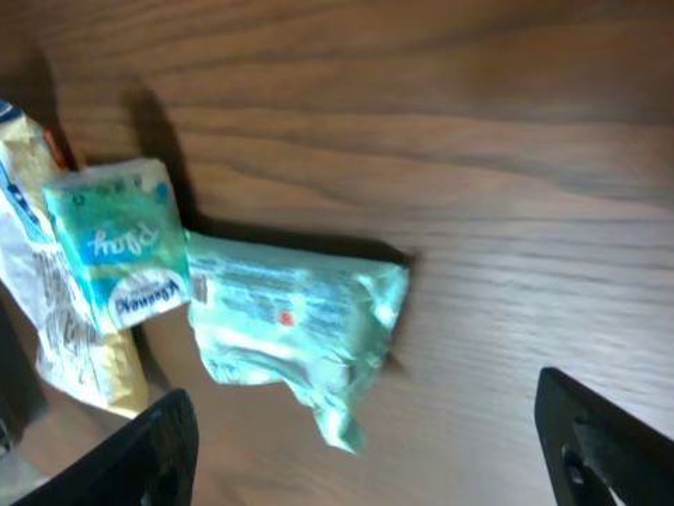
<question>How far in front of the tool tip does the mint-green pouch at pixel x=295, y=309 sit along the tool axis, ignoring sideways offset?</question>
<answer>About 0.079 m, forward only.</answer>
<question>Left or right: where is the mint-green pouch at pixel x=295, y=309 relative to the jaws?</question>
<answer>Looks like left.</answer>
